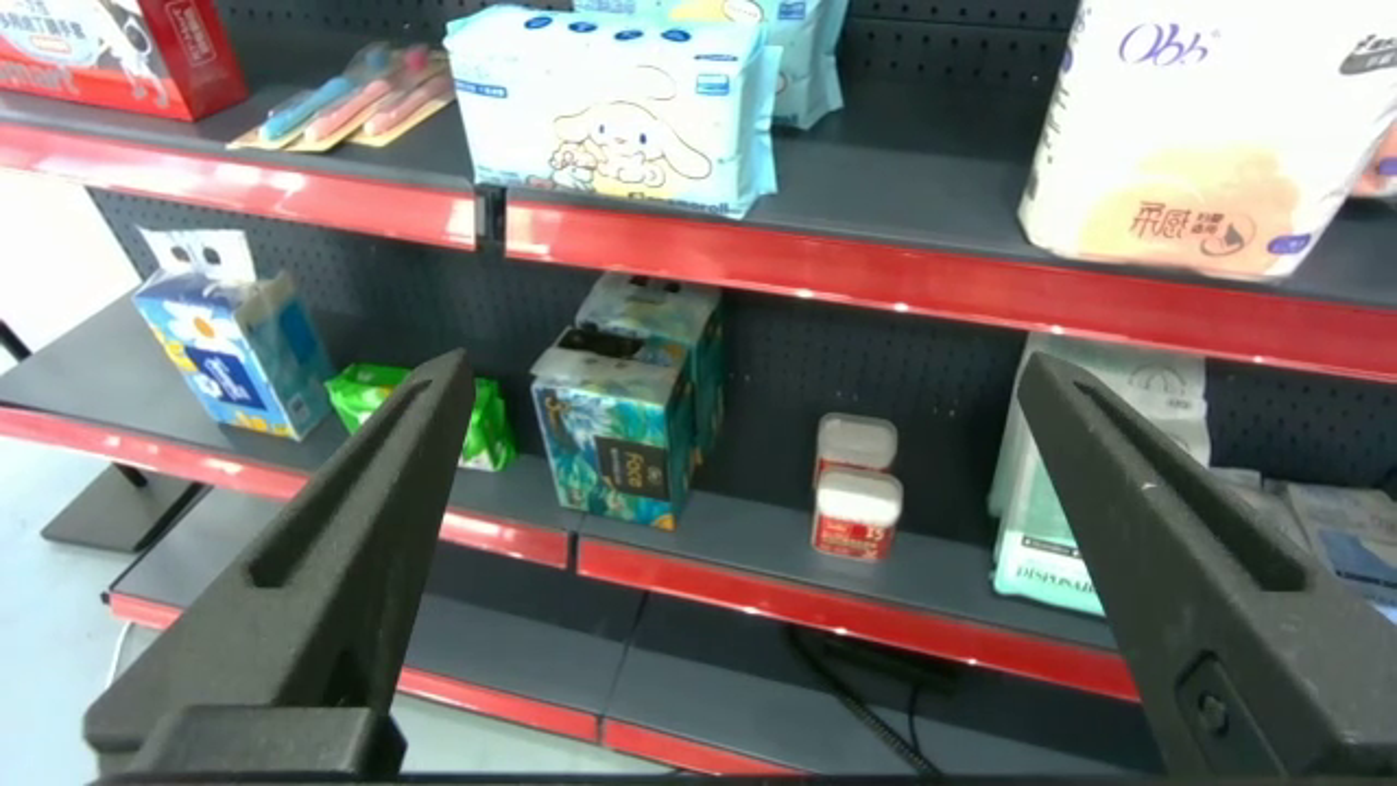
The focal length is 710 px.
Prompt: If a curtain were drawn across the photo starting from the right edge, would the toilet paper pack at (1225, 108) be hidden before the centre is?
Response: yes

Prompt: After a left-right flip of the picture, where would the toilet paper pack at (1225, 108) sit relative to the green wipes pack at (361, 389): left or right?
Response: left

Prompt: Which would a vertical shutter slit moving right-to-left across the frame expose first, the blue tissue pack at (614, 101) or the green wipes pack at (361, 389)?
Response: the blue tissue pack

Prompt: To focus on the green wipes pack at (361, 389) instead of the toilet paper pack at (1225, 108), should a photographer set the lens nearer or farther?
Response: farther

